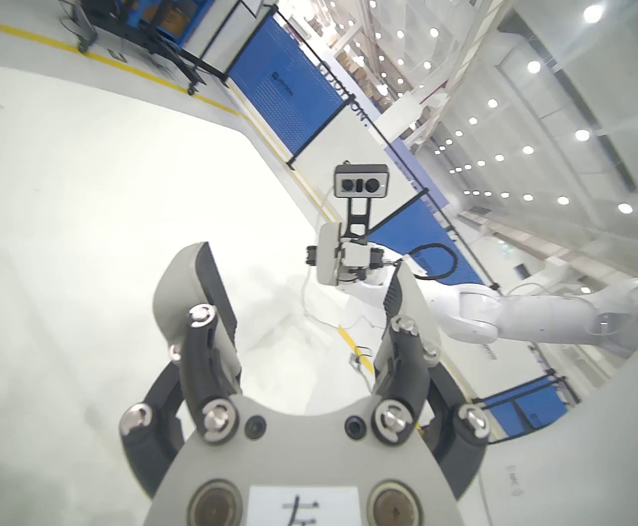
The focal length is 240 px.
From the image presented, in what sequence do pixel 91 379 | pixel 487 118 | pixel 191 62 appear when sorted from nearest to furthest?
1. pixel 91 379
2. pixel 191 62
3. pixel 487 118

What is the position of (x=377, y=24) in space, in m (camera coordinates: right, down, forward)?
(1.586, -5.686, 5.274)

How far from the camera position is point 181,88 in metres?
2.193

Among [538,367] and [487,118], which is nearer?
[538,367]

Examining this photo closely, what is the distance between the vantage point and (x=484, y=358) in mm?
3610

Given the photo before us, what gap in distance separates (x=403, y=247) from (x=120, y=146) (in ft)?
10.889

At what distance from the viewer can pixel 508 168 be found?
5601 mm

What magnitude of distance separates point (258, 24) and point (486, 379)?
6.046 metres

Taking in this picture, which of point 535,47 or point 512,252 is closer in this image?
point 535,47

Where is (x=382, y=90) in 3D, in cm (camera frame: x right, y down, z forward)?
(185.3, -448.5, 595.6)

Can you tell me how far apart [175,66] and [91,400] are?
3.332 metres

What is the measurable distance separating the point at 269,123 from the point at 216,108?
82.6 cm

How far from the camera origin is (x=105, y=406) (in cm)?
18.1

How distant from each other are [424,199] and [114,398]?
132.47 inches

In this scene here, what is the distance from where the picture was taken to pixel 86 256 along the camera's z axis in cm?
22.7

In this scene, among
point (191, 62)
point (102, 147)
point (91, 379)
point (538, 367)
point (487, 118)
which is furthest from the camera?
point (487, 118)

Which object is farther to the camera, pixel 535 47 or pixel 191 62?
pixel 535 47

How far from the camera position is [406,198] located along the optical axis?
3.019m

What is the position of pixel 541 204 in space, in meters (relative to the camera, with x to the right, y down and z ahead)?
(5.610, -1.447, 5.450)

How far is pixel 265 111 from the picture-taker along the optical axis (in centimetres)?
319.6

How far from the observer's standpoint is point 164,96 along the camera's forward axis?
6.248 ft

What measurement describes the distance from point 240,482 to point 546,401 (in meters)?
4.696

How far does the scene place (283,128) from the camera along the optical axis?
3.195 metres
